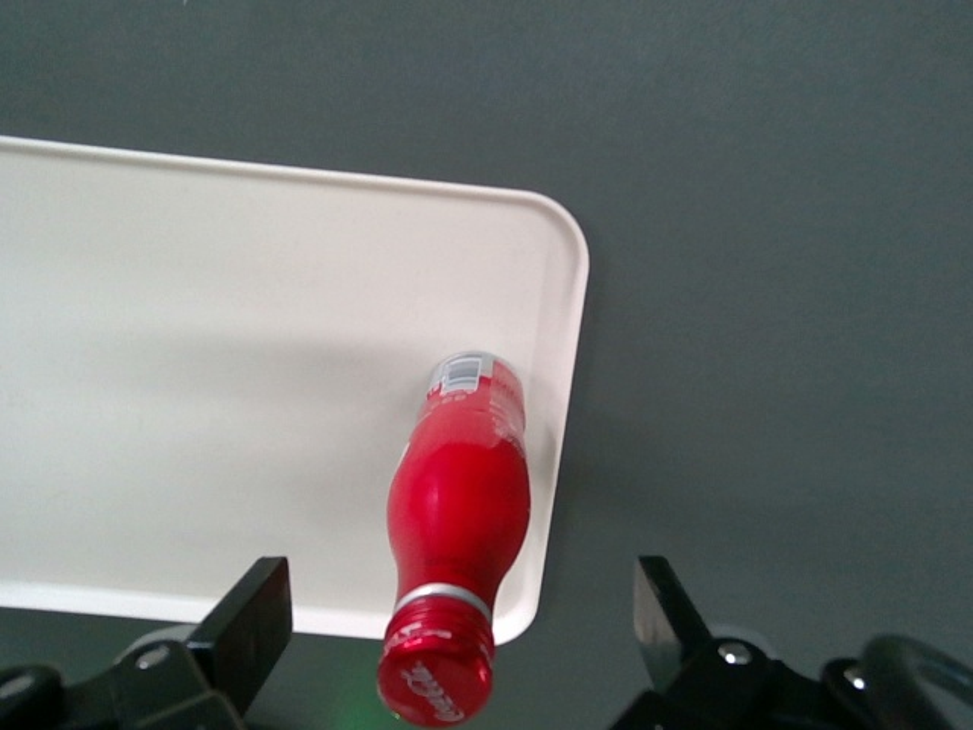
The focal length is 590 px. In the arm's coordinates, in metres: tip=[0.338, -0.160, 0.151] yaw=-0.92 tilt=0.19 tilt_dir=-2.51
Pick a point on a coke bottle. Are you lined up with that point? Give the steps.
Coke bottle: at (461, 487)
Where the gripper would land: (456, 567)
Error right in the image ≈ 0.000 m
Error up in the image ≈ 0.009 m
Image right, in the arm's axes = (cos(yaw), sin(yaw)) = (cos(-0.92), sin(-0.92)) = (0.606, -0.796)
Image up, in the arm's axes = (-sin(yaw), cos(yaw)) = (0.796, 0.606)
Move = error right × image right + error up × image up = 0.000 × (0.606, -0.796) + 0.009 × (0.796, 0.606) = (0.007, 0.005) m
New position = tip + move = (0.338, -0.160) + (0.007, 0.005) = (0.345, -0.155) m
Length of the move = √(0.007² + 0.005²) = 0.009 m
Lined up (within 0.02 m)? 0.009 < 0.02, so yes
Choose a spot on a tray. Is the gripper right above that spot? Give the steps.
Tray: at (224, 330)
Where the gripper would land: (456, 567)
Error right in the image ≈ -0.126 m
Error up in the image ≈ 0.027 m
Image right, in the arm's axes = (cos(yaw), sin(yaw)) = (cos(-0.92), sin(-0.92)) = (0.606, -0.796)
Image up, in the arm's axes = (-sin(yaw), cos(yaw)) = (0.796, 0.606)
Move = error right × image right + error up × image up = -0.126 × (0.606, -0.796) + 0.027 × (0.796, 0.606) = (-0.055, 0.117) m
New position = tip + move = (0.338, -0.160) + (-0.055, 0.117) = (0.283, -0.043) m
Length of the move = √((-0.055)² + 0.117²) = 0.129 m
Lined up (within 0.02 m)? 0.129 ≥ 0.02, so no
